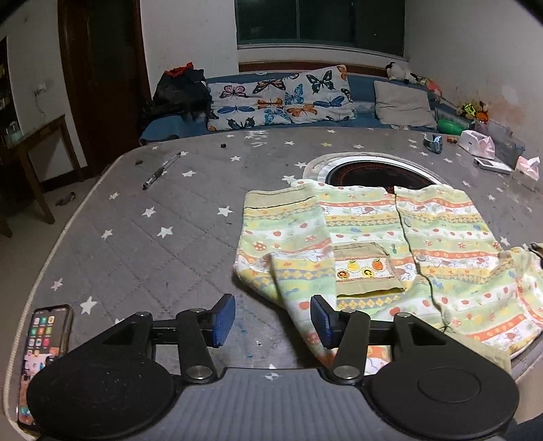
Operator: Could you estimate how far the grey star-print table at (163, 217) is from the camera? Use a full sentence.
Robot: The grey star-print table at (163, 217) is at a depth of 14.0 inches.
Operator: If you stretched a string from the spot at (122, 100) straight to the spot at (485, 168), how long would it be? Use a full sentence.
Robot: In the real scene, the spot at (122, 100) and the spot at (485, 168) are separated by 102.2 inches, point to point.
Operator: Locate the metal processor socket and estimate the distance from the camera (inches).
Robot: No metal processor socket in view, so I can't say.
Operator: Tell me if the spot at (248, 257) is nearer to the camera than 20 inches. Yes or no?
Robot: Yes
